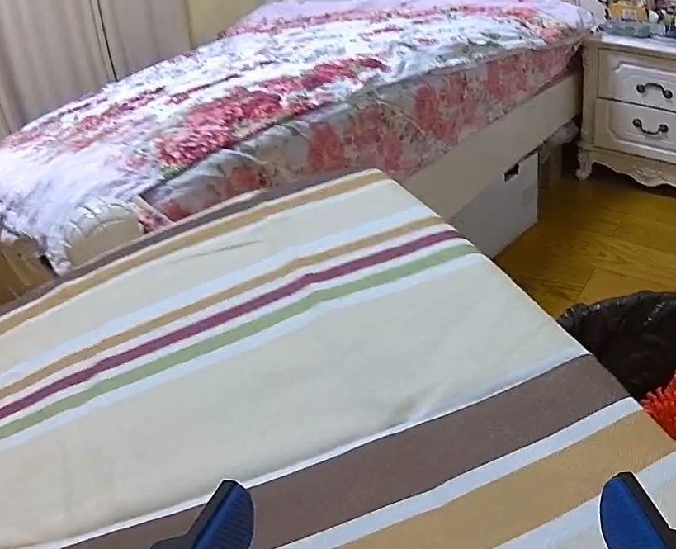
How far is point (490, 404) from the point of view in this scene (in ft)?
0.626

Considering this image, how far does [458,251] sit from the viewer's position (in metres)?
0.282

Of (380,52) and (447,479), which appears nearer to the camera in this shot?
(447,479)

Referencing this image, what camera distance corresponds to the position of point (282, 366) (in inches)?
9.34

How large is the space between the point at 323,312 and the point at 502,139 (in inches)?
43.70

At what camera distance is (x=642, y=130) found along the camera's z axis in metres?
1.441

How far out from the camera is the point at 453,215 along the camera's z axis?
3.760ft

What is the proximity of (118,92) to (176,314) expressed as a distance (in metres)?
1.349

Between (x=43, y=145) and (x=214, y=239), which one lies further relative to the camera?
(x=43, y=145)

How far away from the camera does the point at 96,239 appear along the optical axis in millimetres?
482

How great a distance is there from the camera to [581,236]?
139.4 centimetres

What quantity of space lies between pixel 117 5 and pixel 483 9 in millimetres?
2202

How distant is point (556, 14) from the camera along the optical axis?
4.322 feet

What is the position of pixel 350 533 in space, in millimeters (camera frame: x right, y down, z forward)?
(2, 89, 159)

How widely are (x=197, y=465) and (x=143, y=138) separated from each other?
1.906 feet

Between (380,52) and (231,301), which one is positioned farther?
(380,52)

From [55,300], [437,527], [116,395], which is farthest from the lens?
[55,300]

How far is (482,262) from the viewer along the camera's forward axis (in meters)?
0.270

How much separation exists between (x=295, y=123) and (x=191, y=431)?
1.918 feet

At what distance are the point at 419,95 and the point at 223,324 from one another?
2.499ft

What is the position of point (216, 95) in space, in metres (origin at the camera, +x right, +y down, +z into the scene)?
(-0.223, -0.322, 0.852)

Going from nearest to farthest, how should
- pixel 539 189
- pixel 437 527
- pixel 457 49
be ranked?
1. pixel 437 527
2. pixel 457 49
3. pixel 539 189

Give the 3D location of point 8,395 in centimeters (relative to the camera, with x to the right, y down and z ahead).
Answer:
(-22.1, 6.7, 27.6)
